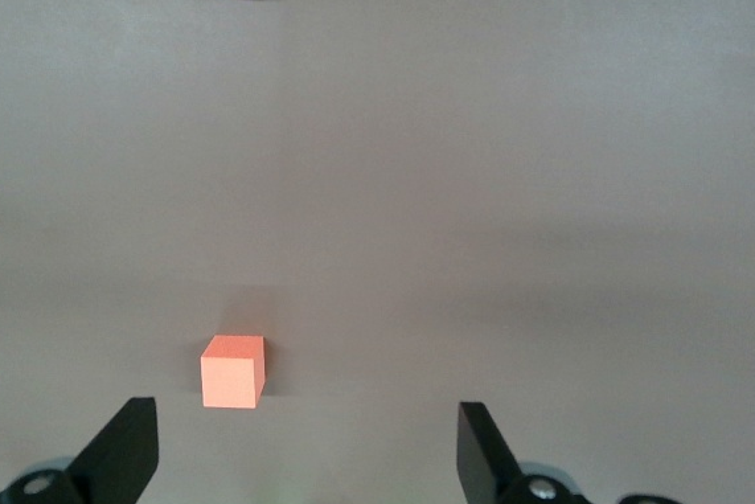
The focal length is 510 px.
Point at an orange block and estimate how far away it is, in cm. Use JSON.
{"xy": [232, 360], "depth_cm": 56.9}
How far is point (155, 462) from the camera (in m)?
0.155
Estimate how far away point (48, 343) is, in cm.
63.7
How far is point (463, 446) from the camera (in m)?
0.146
